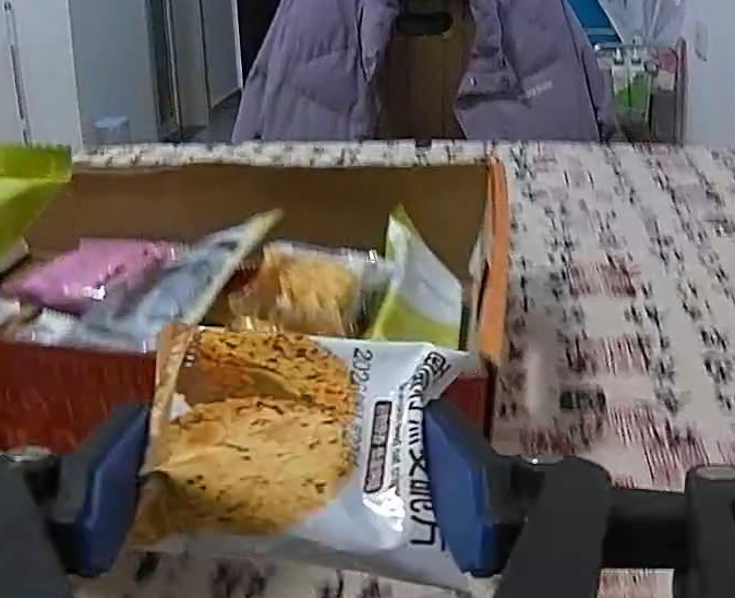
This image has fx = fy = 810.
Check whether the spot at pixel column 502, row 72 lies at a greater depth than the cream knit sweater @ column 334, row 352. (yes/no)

Not visible.

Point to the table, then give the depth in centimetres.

column 721, row 315, 41.0cm

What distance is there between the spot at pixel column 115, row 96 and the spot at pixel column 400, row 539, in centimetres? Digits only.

328.8

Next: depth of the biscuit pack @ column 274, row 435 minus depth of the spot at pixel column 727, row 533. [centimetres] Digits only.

6.6

